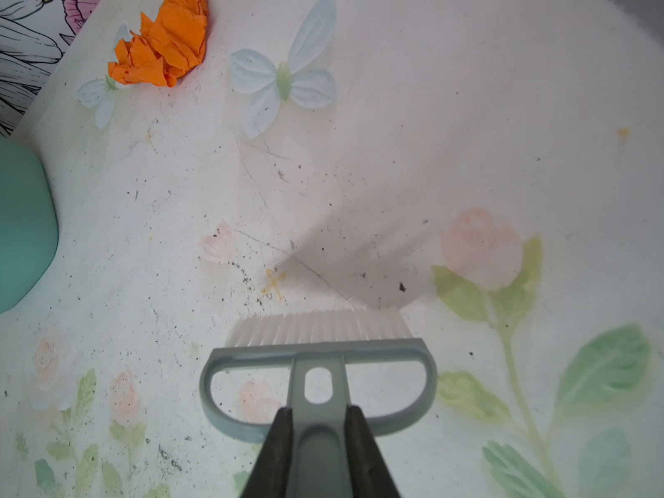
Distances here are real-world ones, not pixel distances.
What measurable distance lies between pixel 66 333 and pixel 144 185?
19.1 centimetres

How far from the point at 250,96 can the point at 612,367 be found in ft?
0.961

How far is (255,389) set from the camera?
0.209 metres

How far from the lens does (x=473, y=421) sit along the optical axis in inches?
6.24

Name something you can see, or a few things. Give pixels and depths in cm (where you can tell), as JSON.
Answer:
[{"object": "brush", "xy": [319, 340]}, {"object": "table", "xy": [170, 279], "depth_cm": 25.3}]

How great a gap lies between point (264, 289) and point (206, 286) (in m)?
0.059

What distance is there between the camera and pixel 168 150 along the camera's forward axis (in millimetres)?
273

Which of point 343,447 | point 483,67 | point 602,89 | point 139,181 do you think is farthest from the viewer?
point 139,181

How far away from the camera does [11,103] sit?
391 mm

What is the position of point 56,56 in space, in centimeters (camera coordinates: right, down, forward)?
(-38.2, -24.9, 38.2)

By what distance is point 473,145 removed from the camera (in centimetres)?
17.7

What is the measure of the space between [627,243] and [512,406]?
0.317 ft

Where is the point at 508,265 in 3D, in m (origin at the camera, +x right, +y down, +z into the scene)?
(0.100, 0.009, 0.163)

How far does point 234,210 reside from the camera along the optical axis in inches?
9.28

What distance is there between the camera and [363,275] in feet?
0.623

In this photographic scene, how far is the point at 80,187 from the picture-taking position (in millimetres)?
321

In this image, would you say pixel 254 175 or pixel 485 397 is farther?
pixel 254 175

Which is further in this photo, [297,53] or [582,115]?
[297,53]
